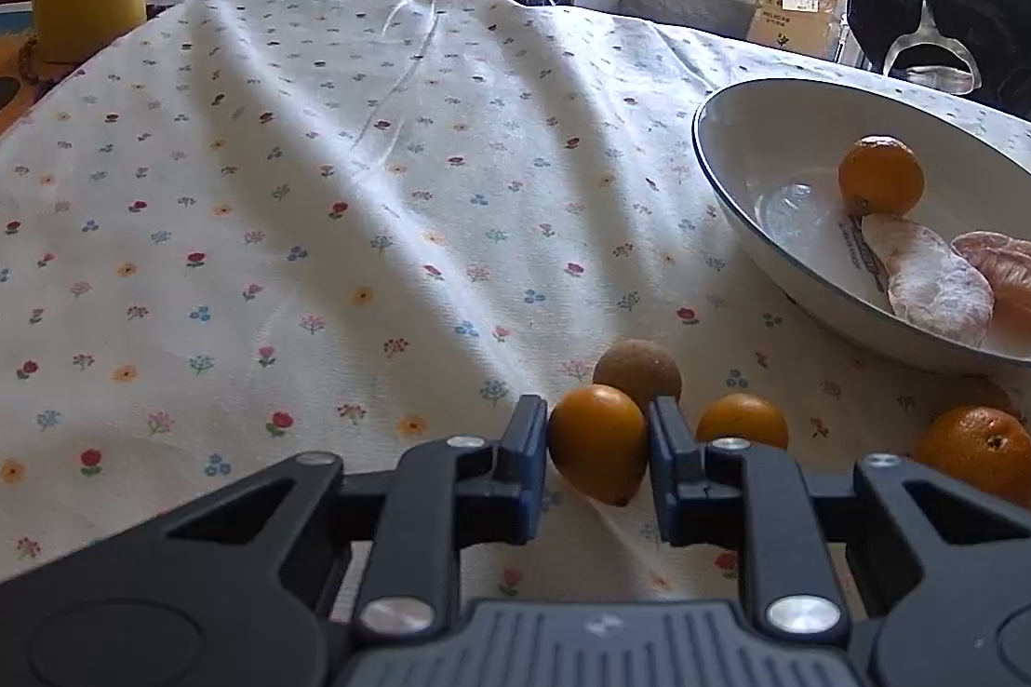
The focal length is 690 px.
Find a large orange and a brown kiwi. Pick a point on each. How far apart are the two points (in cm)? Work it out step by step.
Large orange: at (979, 454), depth ≈ 16.2 cm
Brown kiwi: at (637, 370), depth ≈ 18.3 cm
Gap across the image ≈ 9.6 cm
Depth gap = 18.3 - 16.2 = 2.1 cm
Total distance = √(gap across the image² + depth gap²) = √(9.6² + 2.1²) = 9.8 cm
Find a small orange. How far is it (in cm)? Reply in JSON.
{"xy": [597, 431], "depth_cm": 12.9}
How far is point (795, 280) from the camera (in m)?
0.219
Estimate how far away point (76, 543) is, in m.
0.121
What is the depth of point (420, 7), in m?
0.447
